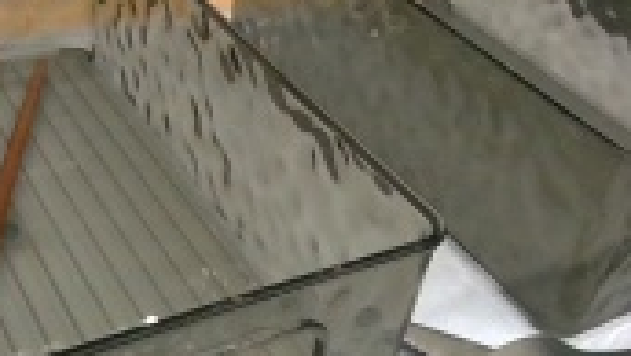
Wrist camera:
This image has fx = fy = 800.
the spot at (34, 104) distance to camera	14 inches
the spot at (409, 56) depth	12 inches
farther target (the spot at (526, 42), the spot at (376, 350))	The spot at (526, 42)
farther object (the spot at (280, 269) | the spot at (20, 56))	The spot at (20, 56)
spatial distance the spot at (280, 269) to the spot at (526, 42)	10 inches
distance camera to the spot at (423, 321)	11 inches
